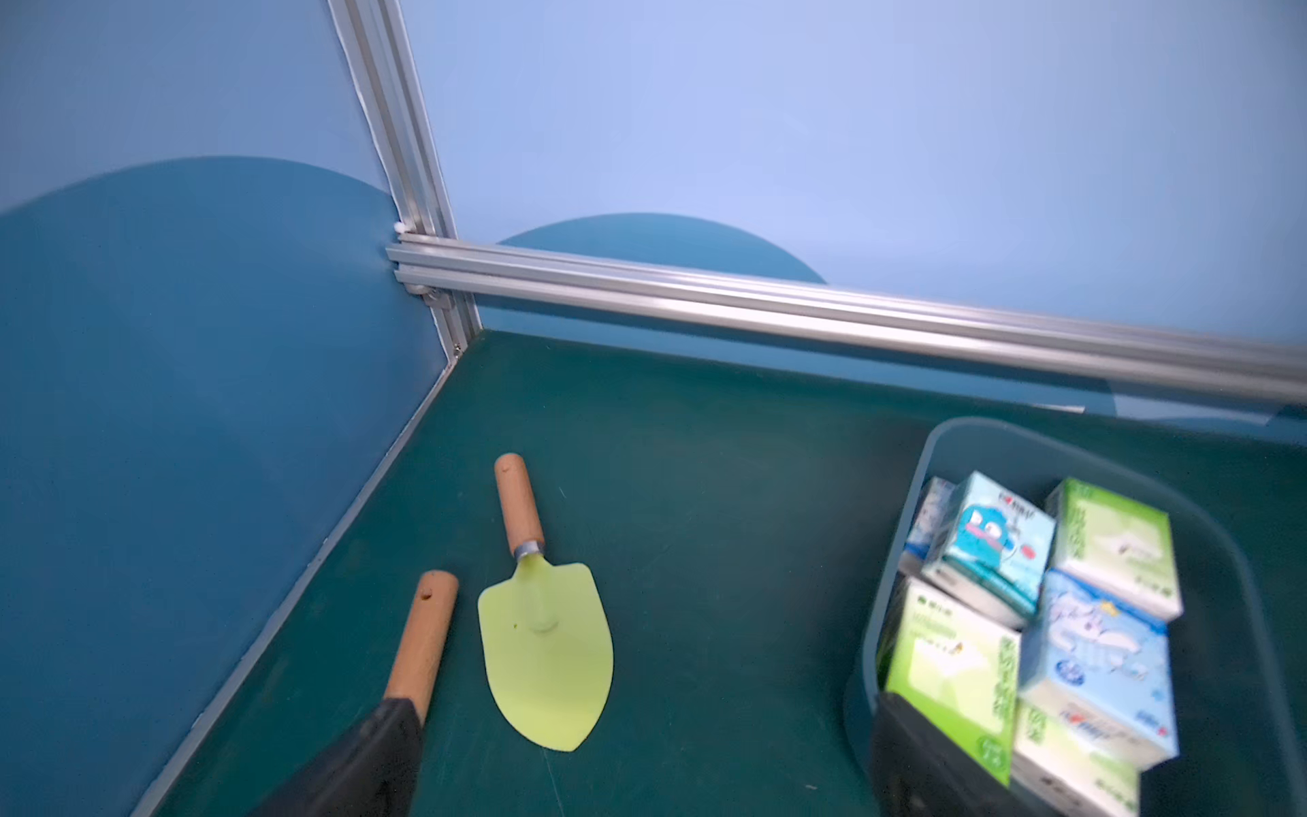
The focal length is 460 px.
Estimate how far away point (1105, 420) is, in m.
0.393
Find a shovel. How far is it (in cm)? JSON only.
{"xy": [546, 639], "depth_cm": 26.2}
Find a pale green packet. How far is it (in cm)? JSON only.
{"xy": [1114, 549], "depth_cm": 24.8}
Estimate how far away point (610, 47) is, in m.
0.324
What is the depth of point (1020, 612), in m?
0.234
